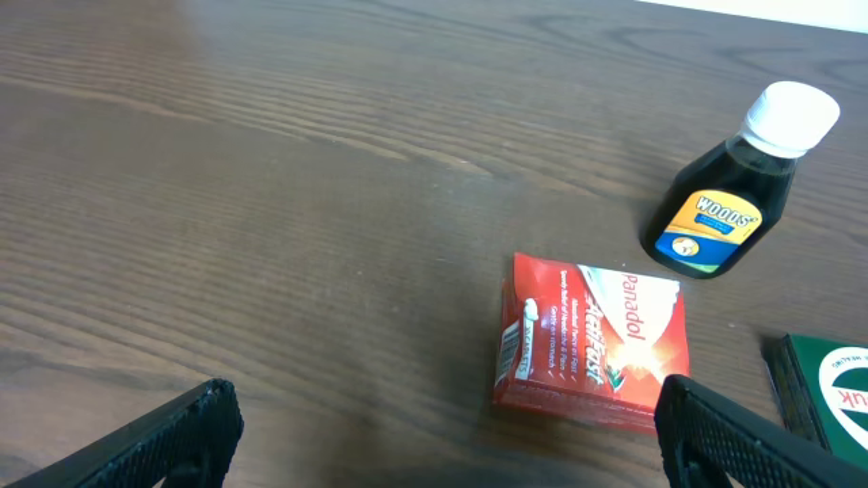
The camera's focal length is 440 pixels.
Looking through the camera, how would the red box at (592, 331) have to move, left/right, up/down and forward/back, to end up at the bottle at (722, 208)? (Unit: mm) Right 73 millimetres / up 58 millimetres / forward 20 millimetres
Is the gripper opening of 20 millimetres wide enough to fit around the bottle? (Y/N) N
In the robot's view, is the red box at (592, 331) wider than 36 millimetres? (Y/N) Y
